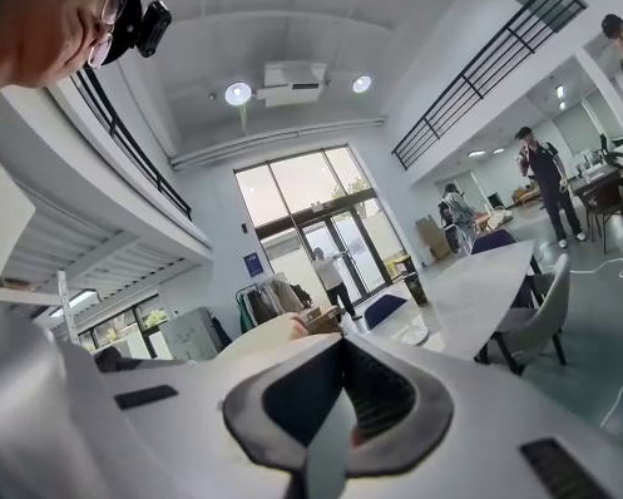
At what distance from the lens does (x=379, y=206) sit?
4.905 meters

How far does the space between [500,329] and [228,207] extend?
456.2 centimetres

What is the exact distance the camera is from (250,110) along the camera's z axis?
12.851 ft

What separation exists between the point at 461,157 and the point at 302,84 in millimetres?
4258

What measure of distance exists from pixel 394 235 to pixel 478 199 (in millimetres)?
3122

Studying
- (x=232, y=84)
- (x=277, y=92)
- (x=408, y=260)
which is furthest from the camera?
(x=408, y=260)

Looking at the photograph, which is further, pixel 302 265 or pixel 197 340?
pixel 302 265

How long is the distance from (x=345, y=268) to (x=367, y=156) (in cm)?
321.6

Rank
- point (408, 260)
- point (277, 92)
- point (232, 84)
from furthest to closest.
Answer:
1. point (408, 260)
2. point (277, 92)
3. point (232, 84)

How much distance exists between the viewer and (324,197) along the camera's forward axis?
15.411 feet

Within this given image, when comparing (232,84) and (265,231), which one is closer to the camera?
(232,84)

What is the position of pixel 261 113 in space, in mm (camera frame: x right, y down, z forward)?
(-1344, -3338, 4111)

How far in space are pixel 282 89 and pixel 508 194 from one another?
256.74 inches

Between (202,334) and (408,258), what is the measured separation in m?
4.614

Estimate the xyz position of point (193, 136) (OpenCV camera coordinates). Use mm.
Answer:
(-2962, -2699, 3950)

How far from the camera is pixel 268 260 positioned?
4.177 meters

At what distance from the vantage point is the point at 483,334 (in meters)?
0.430

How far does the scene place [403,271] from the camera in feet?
14.209

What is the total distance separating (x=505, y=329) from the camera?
0.453 m

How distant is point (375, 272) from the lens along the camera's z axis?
14.843 ft

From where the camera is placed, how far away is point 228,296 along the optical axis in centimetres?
363.1

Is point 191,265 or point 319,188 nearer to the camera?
point 191,265

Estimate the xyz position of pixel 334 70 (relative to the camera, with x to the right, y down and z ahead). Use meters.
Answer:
(0.387, -4.368, 3.567)
